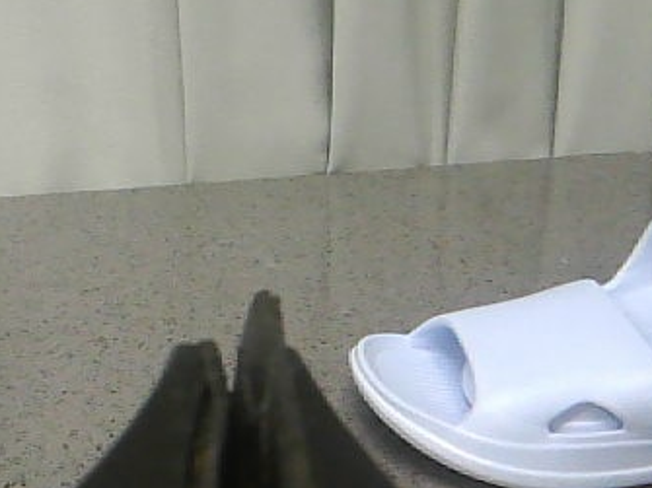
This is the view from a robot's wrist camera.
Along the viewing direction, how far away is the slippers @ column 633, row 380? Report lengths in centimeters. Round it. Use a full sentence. In camera coordinates, the slippers @ column 633, row 380 has a depth of 41 cm.
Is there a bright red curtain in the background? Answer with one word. No
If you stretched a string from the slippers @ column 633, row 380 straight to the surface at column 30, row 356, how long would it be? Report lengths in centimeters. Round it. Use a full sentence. The segment joining the slippers @ column 633, row 380 and the surface at column 30, row 356 has a length of 30 cm.
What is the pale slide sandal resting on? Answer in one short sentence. The sandal is resting on a speckled greyish-brown surface.
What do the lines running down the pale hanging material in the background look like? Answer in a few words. Vertical folds or pleats
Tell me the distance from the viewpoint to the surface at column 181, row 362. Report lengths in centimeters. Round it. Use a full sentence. From where the picture was taken, the surface at column 181, row 362 is about 12 cm away.
